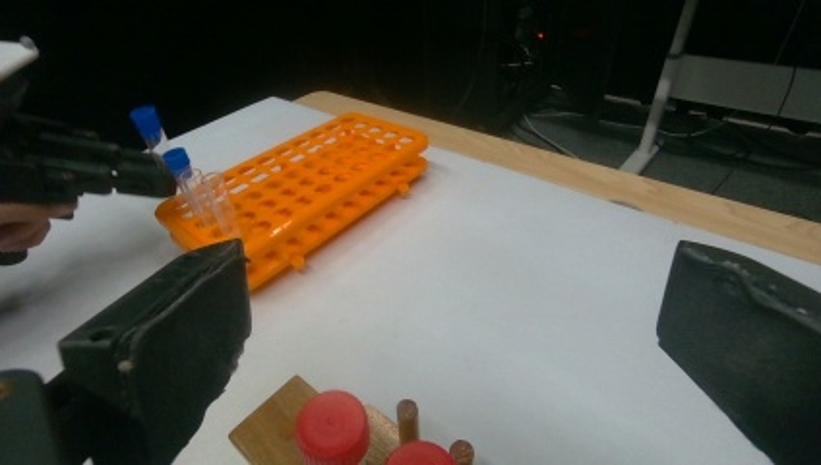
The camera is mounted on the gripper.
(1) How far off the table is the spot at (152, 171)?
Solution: 96 millimetres
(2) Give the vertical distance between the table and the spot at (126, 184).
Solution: 92 millimetres
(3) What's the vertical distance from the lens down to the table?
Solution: 245 millimetres
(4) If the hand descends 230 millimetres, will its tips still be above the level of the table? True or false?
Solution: False
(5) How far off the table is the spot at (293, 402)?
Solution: 86 millimetres
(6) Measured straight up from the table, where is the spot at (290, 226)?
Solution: 44 millimetres
